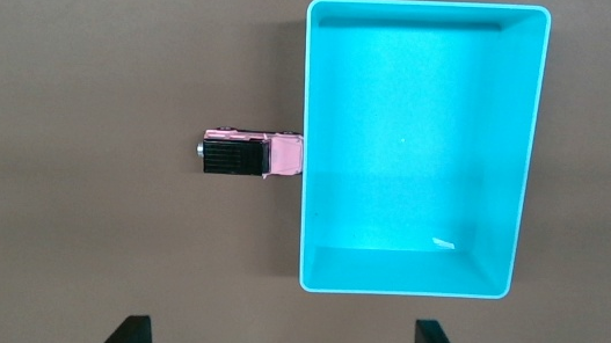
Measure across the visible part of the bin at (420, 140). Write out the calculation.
True span ~ 26.4 cm
Opposite edges: (306, 144), (530, 152)
Span in pixels = sqrt((530 - 306)**2 + (152 - 144)**2) = 224 px
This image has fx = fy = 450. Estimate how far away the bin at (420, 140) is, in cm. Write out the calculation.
Depth = focal length * true span / span in pixels = 450 * 26.4 / 224 = 53.0 cm
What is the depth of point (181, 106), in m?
0.578
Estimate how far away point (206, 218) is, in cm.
61.4
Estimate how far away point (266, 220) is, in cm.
61.3
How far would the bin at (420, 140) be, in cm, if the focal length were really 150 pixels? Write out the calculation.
Depth = focal length * true span / span in pixels = 150 * 26.4 / 224 = 17.7 cm
